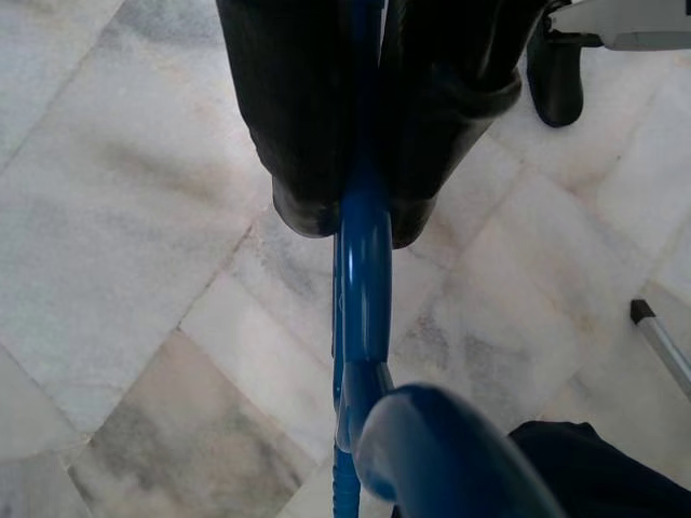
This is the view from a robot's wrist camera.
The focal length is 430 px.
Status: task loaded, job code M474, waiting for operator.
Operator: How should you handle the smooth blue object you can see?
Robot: Keep a firm, steady grip on it so that its smooth surface doesn't slip or twist.
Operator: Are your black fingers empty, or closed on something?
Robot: closed on something
Operator: Could you check if the marble floor at 130,216 is closer to the camera than 1000 millimetres? Answer in JSON.
Robot: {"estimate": true}
Operator: Tell me how far into the scene the surface at 265,203 sits, measured from the camera. (Unit: millimeters) No need to be exact. Answer in JSON.
Robot: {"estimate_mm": 625}
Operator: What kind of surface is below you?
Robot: pale, marble-look tiles
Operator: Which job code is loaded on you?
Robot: M474
Operator: Give me the range from the camera to the surface at 260,358. (Unit: millimeters) No need to be exact. Answer in JSON.
Robot: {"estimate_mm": 653}
Operator: Taking 2000 millimetres as the threshold, is the surface at 262,215 beyond it from the camera? Answer in JSON.
Robot: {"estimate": false}
